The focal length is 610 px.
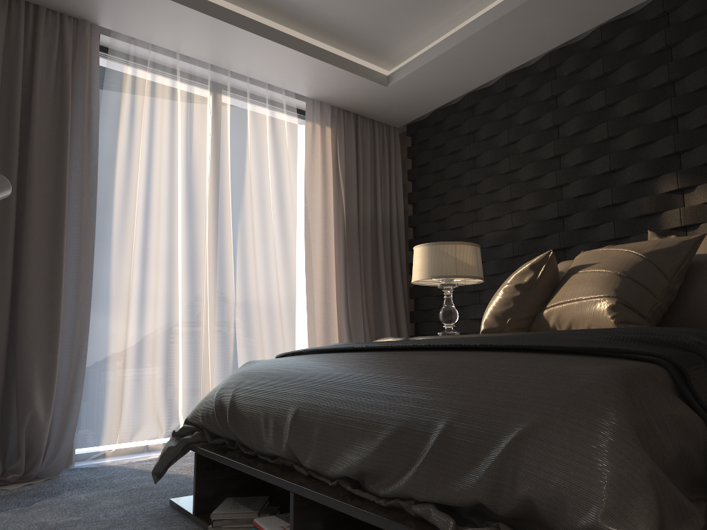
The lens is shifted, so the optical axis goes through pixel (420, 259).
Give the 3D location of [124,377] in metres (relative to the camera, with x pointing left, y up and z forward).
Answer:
(1.71, -0.69, 3.51)

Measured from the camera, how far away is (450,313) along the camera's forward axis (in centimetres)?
379

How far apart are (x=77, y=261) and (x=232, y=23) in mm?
1613

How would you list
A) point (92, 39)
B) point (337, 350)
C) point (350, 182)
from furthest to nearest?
point (350, 182)
point (92, 39)
point (337, 350)

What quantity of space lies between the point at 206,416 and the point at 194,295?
1737 millimetres

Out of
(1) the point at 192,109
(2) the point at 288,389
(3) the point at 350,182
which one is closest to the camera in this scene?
(2) the point at 288,389

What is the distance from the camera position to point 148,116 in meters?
3.78

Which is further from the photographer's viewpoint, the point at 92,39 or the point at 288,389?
the point at 92,39

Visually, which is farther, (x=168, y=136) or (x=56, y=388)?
(x=168, y=136)

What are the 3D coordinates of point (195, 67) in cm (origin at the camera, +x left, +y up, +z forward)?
(148, 126, 401)

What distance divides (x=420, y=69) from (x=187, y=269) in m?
2.05

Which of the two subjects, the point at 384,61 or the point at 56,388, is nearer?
the point at 56,388

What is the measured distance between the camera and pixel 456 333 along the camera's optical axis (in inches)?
149

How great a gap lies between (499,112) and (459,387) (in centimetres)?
336

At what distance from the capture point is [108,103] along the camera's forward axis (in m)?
3.57

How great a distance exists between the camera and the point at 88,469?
10.5 ft

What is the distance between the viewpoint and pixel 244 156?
4.18 metres

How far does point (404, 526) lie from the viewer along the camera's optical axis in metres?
1.18

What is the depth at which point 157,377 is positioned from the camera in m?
3.62

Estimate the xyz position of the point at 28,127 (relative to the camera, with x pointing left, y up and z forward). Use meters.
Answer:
(2.10, 0.71, 3.26)

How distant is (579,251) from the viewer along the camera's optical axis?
366 cm

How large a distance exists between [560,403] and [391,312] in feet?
12.7

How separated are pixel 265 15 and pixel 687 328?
323 cm
